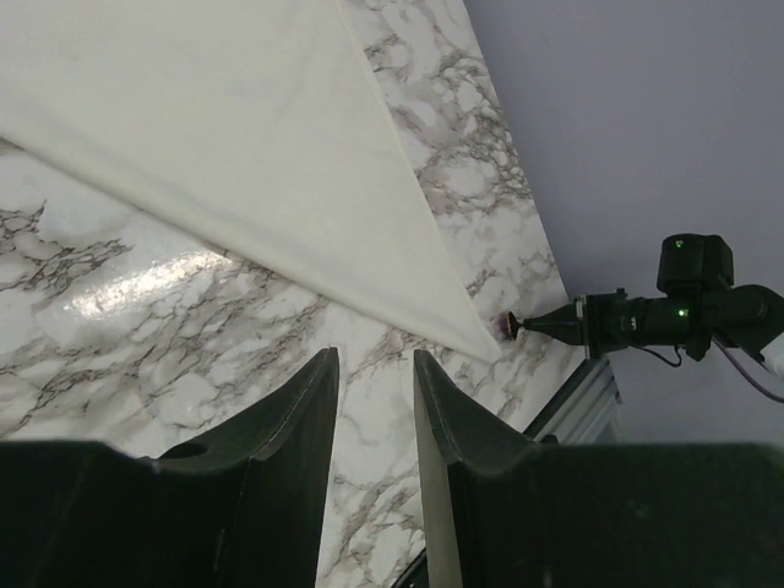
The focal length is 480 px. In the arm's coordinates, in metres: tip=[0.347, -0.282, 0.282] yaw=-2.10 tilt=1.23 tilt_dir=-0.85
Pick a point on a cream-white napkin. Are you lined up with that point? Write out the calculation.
Cream-white napkin: at (233, 135)
Going straight down, the gripper lands at: (145, 391)
Gap right in the image: about 0.043 m
Gap up in the image: about 0.218 m
Image right, in the arm's axes = (cos(yaw), sin(yaw)) = (cos(-2.10), sin(-2.10)) = (-0.505, -0.863)
Image up, in the arm's axes = (-sin(yaw), cos(yaw)) = (0.863, -0.505)
Move = gap right * image right + gap up * image up = 0.043 * (-0.505, -0.863) + 0.218 * (0.863, -0.505) = (0.166, -0.147) m
Target = tip + move = (0.347, -0.282) + (0.166, -0.147) = (0.513, -0.429) m
Length of the move = sqrt(0.166^2 + (-0.147)^2) = 0.222 m
Lined up (within 0.02 m)? 0.222 >= 0.02, so no
